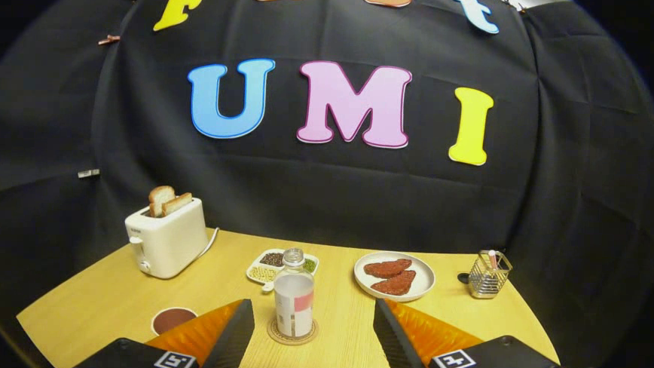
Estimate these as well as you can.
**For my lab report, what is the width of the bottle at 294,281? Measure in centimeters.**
Just about 5.5 cm.

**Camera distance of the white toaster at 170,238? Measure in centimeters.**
Estimated at 49.7 cm.

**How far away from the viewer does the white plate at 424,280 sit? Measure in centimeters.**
Estimated at 53.5 cm.

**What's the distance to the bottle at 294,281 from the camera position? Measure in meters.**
That's 0.323 m.

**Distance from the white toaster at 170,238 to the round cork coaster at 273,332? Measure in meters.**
About 0.338 m, straight-line.

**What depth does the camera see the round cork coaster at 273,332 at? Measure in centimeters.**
37.0 cm or so.

